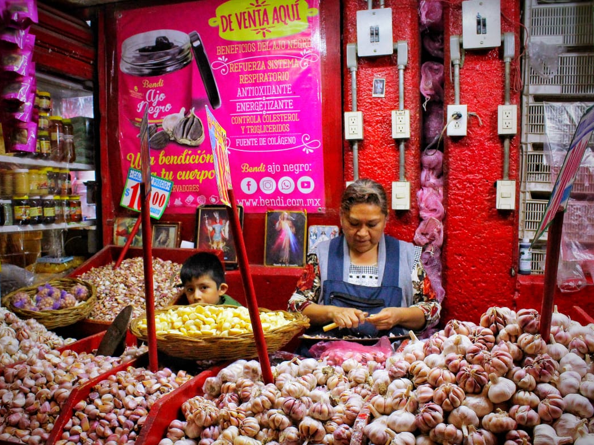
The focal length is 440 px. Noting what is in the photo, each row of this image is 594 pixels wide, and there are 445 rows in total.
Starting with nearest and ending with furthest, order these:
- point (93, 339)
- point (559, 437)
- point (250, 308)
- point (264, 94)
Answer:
point (559, 437), point (250, 308), point (93, 339), point (264, 94)

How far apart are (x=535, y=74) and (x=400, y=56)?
784 mm

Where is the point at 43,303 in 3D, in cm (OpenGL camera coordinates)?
(-129, -41, -224)

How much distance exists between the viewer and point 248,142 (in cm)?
317

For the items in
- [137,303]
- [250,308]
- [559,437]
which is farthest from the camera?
[137,303]

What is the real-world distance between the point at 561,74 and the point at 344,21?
133cm

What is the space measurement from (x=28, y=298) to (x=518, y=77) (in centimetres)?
295

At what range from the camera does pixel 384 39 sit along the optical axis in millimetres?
2701

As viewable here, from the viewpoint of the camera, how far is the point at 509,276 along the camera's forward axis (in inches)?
104

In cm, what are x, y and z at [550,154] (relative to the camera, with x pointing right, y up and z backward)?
(145, 39, -252)

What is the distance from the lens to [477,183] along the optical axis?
268 centimetres

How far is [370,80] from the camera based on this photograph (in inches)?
110

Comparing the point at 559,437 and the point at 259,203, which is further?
the point at 259,203

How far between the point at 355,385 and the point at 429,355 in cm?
20

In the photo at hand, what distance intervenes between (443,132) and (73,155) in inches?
105

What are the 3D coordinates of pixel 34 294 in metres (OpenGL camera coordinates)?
(-1.42, -0.39, -2.39)

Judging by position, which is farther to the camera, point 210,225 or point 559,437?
point 210,225

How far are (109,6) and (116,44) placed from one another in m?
0.29

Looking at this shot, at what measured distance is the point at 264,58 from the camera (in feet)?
10.2

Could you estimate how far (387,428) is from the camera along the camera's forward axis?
79 cm

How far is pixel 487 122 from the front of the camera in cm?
265

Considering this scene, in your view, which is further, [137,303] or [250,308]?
[137,303]

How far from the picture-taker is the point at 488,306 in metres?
2.67
